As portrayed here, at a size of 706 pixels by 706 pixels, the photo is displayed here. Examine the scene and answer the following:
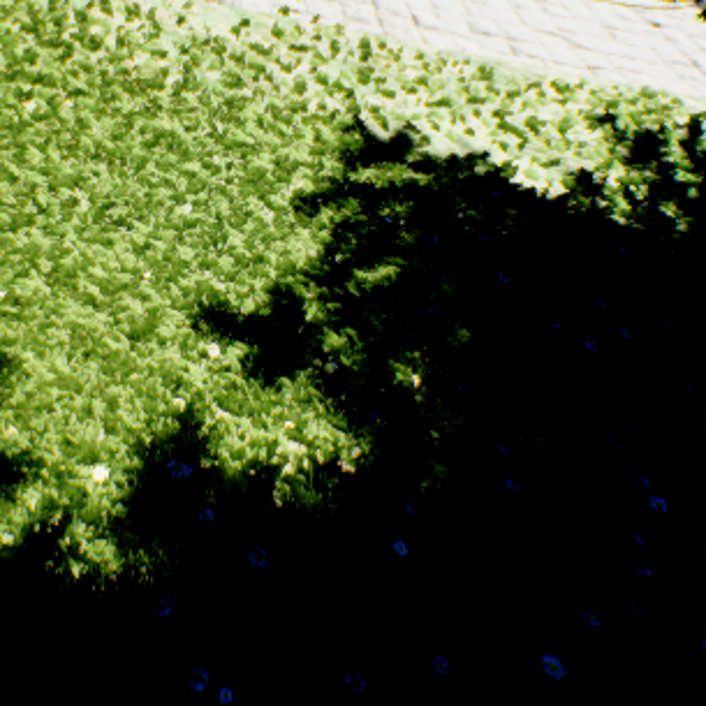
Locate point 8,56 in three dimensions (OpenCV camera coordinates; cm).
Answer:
(-244, -208, 467)

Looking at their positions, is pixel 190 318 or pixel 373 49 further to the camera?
pixel 373 49

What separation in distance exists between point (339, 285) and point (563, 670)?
2051 mm

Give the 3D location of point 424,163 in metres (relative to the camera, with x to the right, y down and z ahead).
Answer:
(0.51, -1.40, 5.44)

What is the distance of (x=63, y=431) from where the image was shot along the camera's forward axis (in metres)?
3.06

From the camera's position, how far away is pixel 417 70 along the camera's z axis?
659 cm

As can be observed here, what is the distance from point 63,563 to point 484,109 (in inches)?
203

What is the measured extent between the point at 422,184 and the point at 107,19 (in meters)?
2.93

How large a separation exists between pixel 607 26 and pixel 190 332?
24.6 ft

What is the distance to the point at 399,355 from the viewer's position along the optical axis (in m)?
4.08

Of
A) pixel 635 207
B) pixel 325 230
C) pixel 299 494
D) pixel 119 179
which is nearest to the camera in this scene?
pixel 299 494

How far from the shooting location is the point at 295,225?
4.59 metres

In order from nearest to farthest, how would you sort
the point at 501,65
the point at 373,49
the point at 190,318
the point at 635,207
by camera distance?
the point at 190,318 → the point at 635,207 → the point at 373,49 → the point at 501,65

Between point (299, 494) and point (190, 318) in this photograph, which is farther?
point (190, 318)

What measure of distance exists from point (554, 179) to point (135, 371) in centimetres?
379

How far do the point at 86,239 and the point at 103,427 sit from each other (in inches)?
45.2

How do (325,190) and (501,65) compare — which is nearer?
(325,190)

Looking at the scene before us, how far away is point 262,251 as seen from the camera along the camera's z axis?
168 inches

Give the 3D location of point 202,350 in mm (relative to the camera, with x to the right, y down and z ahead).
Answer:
(-749, -16, 3644)

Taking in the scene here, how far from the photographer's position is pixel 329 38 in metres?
6.51

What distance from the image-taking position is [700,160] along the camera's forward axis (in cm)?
678

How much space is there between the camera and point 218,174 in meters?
4.58

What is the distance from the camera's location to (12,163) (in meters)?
4.05
